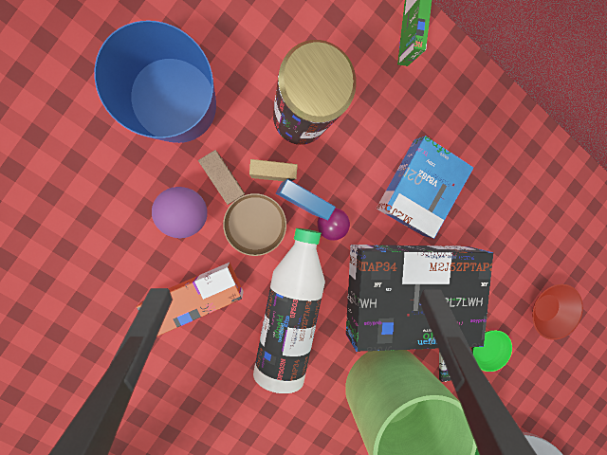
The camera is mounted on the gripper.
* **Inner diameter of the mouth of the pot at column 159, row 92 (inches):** 4
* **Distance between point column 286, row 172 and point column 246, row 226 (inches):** 4
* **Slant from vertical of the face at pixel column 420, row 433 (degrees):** 1
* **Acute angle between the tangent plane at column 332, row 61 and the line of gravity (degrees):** 90
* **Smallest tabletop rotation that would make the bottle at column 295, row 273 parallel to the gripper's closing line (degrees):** 79
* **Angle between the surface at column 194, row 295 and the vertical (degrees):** 90
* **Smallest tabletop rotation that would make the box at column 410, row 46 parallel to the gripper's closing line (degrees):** 86
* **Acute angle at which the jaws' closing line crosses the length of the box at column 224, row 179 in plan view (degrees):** 57
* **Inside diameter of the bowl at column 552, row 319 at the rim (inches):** 3
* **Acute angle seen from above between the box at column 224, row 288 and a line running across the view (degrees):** 22
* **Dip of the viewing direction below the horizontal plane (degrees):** 80
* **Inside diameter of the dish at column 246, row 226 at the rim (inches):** 3
